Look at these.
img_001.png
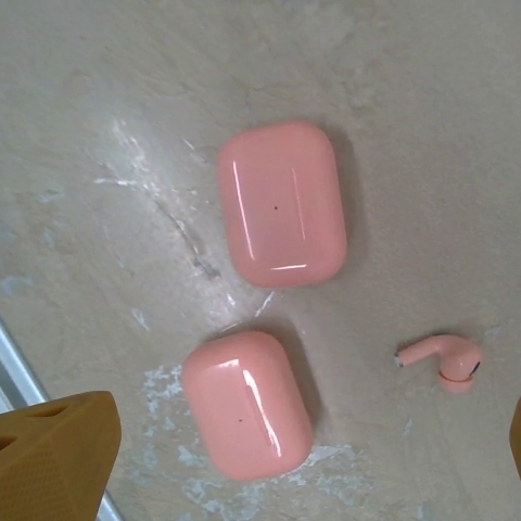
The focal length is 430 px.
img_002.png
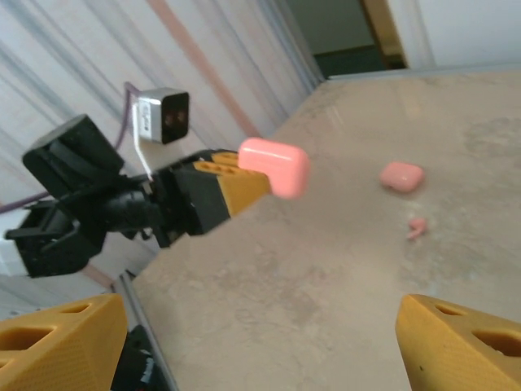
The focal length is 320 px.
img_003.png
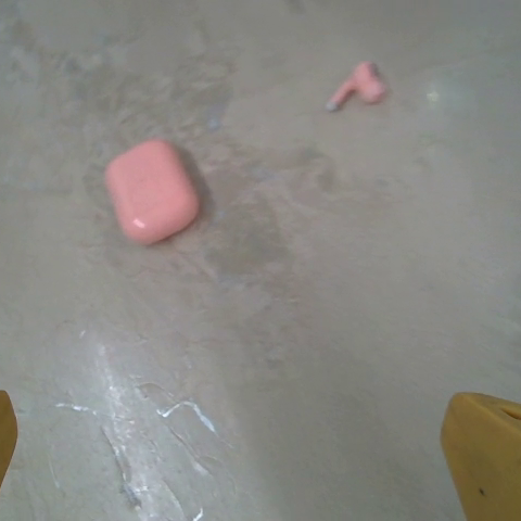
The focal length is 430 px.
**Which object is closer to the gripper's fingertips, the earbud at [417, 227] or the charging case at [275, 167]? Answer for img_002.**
charging case

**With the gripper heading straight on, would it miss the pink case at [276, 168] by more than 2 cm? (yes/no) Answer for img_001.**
yes

